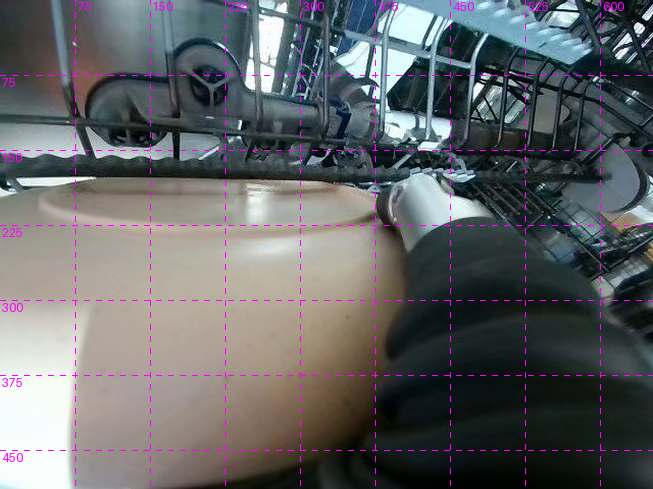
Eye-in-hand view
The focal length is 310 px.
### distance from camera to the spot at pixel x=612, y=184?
The range from the camera to the spot at pixel x=612, y=184 is 11.4 inches.

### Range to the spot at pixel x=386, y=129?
The spot at pixel x=386, y=129 lies at roughly 7.8 inches from the camera.

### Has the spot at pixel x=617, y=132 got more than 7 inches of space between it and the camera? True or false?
true

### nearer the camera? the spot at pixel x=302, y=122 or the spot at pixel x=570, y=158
Between the spot at pixel x=302, y=122 and the spot at pixel x=570, y=158, the one that comes first in depth is the spot at pixel x=302, y=122.

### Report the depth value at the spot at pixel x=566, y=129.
Judging by eye, the spot at pixel x=566, y=129 is 11.6 inches from the camera.

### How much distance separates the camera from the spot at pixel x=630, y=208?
The distance between the camera and the spot at pixel x=630, y=208 comes out to 11.2 inches.

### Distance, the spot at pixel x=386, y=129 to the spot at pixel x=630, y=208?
The spot at pixel x=630, y=208 lies at a distance from the spot at pixel x=386, y=129 of about 10.2 inches.

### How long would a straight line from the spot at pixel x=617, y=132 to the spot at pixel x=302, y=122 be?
A string stretched from the spot at pixel x=617, y=132 to the spot at pixel x=302, y=122 would measure 11.8 inches.

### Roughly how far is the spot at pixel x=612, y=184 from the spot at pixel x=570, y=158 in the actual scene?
A string stretched from the spot at pixel x=612, y=184 to the spot at pixel x=570, y=158 would measure 1.7 inches.

